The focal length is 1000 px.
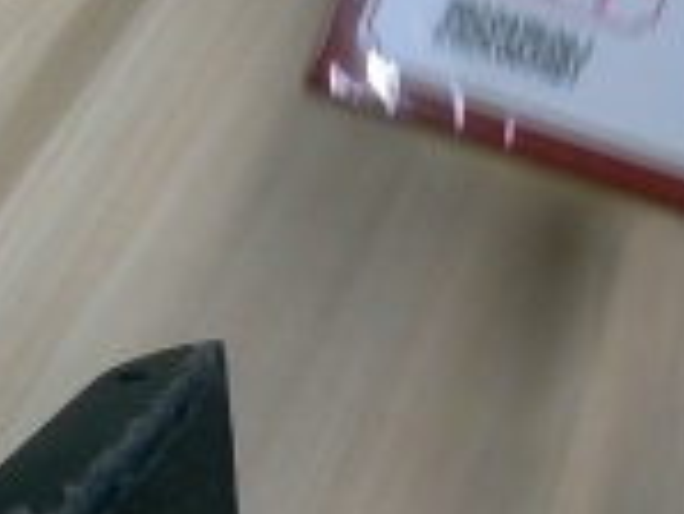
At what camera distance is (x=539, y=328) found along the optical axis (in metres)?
0.17

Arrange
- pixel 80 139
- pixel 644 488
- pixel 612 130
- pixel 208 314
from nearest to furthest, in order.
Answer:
pixel 612 130 < pixel 644 488 < pixel 208 314 < pixel 80 139

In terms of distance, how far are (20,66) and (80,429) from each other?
149 mm

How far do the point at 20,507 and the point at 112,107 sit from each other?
147 millimetres

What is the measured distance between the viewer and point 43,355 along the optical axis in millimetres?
171

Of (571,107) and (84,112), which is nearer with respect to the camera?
(571,107)

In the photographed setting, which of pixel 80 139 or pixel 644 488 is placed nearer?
pixel 644 488

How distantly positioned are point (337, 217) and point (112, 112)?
49mm

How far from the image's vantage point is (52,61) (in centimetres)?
21.0

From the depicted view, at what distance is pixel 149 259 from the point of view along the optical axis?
0.18m

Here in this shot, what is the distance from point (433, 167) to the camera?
0.632 ft

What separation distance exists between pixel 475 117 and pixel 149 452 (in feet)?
0.20

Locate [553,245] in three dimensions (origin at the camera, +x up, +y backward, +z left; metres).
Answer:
(0.002, -0.181, -0.039)

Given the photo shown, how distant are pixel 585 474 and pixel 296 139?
8.5cm

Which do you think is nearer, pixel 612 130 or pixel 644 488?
pixel 612 130

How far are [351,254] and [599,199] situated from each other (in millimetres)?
49

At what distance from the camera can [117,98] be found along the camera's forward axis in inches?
8.04

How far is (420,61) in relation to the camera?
0.12m

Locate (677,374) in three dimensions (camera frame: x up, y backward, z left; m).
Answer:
(-0.020, -0.164, -0.058)

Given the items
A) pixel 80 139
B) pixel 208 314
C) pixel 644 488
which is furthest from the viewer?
pixel 80 139

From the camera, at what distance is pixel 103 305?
0.18 m

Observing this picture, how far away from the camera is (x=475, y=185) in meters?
0.19

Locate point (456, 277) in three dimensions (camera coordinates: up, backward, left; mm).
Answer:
(-4, -178, -21)
